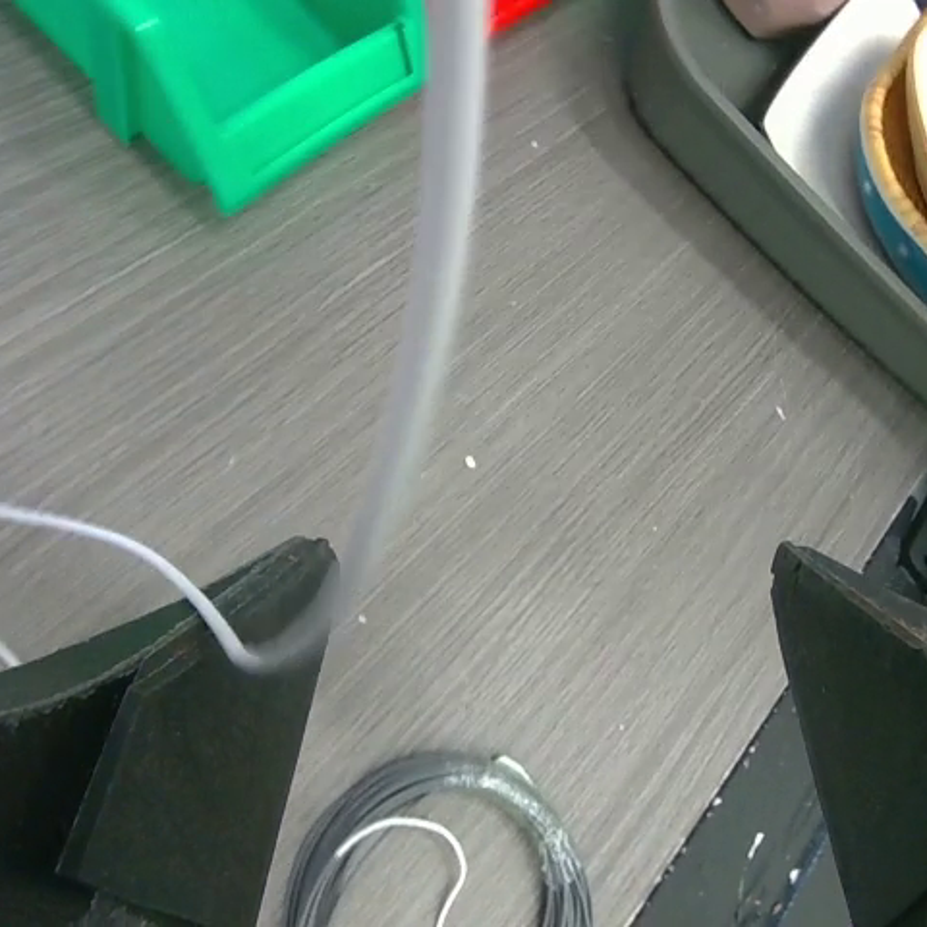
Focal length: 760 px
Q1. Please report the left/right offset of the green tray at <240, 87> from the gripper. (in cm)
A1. left 13.4 cm

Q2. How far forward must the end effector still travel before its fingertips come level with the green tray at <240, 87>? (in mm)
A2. about 247 mm

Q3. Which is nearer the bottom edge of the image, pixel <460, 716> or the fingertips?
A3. pixel <460, 716>

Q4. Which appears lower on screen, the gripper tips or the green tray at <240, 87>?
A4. the gripper tips

